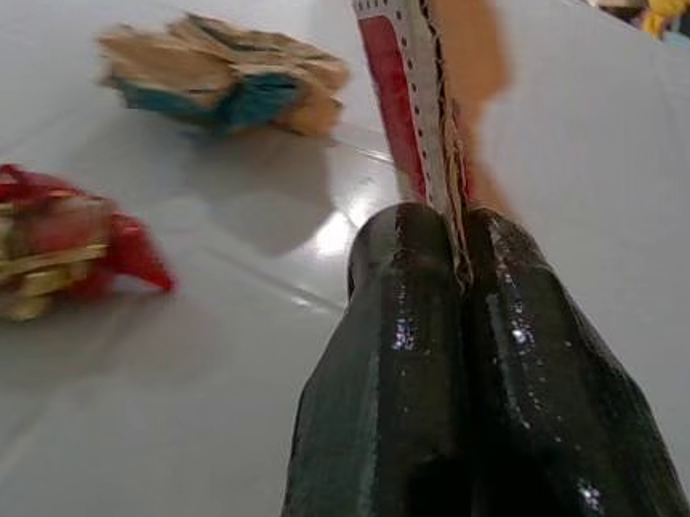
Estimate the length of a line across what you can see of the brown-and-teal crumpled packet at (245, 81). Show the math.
Actual size ≈ 11.8 cm
Edges: (99, 49), (341, 103)
Apparent size = √((341 − 99)² + (103 − 49)²) = 248 px
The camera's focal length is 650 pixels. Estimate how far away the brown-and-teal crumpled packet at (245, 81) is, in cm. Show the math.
Depth = focal length × actual size ÷ apparent size = 650 × 11.8 ÷ 248 = 30.9 cm
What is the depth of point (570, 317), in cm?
7.0
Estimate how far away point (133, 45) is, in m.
0.311
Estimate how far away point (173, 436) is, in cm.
18.6
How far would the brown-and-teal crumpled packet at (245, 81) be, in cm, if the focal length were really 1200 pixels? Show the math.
Depth = focal length × actual size ÷ apparent size = 1200 × 11.8 ÷ 248 = 57.1 cm
